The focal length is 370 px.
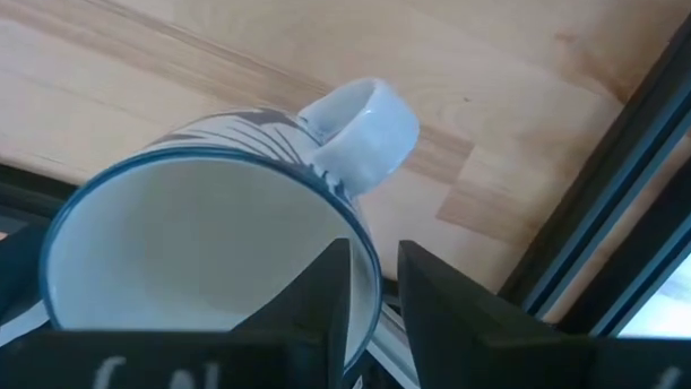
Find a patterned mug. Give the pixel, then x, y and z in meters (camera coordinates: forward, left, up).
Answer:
[225, 230], at (0.118, 0.038, -0.011)

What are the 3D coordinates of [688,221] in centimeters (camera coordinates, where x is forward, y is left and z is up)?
(20.8, -19.4, -1.5)

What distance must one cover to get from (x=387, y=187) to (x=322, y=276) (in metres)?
0.136

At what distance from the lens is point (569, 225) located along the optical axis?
212 millimetres

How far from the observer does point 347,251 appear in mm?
91

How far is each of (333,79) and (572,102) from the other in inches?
5.01

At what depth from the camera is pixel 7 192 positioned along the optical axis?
0.187 m

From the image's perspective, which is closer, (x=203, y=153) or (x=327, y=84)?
(x=203, y=153)

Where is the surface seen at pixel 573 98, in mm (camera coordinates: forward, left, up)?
(192, -120, 50)

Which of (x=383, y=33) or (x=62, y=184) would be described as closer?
(x=383, y=33)

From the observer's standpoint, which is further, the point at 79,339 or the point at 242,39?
the point at 242,39

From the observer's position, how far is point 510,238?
0.751ft

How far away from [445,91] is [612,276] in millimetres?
167

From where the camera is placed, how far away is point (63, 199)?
0.630ft

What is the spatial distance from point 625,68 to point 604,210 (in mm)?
75

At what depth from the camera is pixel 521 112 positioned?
7.62 inches

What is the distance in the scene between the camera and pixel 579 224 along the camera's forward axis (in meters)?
0.207

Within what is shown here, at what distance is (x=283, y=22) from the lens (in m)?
0.166
